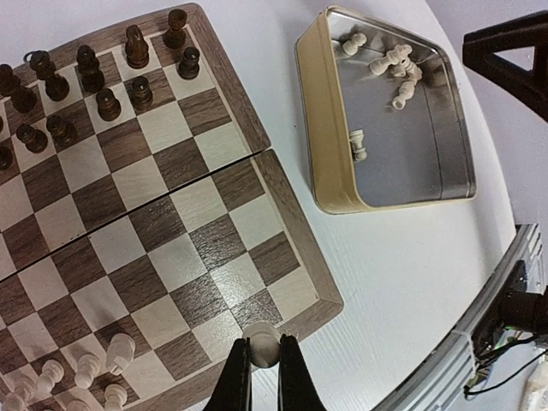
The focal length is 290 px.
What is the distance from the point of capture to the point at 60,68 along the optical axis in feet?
0.532

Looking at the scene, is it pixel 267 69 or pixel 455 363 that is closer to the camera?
pixel 267 69

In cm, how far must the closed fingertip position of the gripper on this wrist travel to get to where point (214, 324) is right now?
10.6

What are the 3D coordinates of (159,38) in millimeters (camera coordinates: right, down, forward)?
(-82, -125, 190)

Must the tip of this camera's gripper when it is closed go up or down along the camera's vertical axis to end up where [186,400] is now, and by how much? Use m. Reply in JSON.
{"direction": "down", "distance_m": 0.093}

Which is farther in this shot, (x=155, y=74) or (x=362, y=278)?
(x=362, y=278)

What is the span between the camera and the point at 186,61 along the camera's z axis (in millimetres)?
175

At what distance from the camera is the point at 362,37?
0.828 feet

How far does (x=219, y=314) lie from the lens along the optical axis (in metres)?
0.189

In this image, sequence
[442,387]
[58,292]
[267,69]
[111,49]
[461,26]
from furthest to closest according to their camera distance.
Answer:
1. [461,26]
2. [442,387]
3. [267,69]
4. [111,49]
5. [58,292]

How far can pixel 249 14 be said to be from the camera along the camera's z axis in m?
0.246

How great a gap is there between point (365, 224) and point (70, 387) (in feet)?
0.936

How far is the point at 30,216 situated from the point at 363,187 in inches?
10.92

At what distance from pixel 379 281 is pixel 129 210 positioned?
9.26 inches

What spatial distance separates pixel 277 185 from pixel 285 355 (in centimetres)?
14.5

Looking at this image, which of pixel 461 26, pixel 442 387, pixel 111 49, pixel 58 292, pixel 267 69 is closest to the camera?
pixel 58 292

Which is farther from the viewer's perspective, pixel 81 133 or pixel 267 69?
pixel 267 69

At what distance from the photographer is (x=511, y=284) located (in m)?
0.350

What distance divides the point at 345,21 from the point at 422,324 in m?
0.341

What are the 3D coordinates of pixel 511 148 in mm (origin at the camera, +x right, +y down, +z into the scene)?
(438, -93, 387)

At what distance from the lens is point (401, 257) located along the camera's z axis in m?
0.282

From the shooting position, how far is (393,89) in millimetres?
298

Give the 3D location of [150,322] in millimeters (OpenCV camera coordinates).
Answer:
(-77, 81, 172)

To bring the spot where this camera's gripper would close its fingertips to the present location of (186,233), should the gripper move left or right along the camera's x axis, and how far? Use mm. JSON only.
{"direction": "left", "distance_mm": 52}

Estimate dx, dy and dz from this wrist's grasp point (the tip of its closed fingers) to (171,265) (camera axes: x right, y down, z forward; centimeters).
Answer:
(-6.1, -1.1, 8.8)

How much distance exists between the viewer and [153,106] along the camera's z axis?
18.5 cm

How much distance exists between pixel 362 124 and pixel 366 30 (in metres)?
0.100
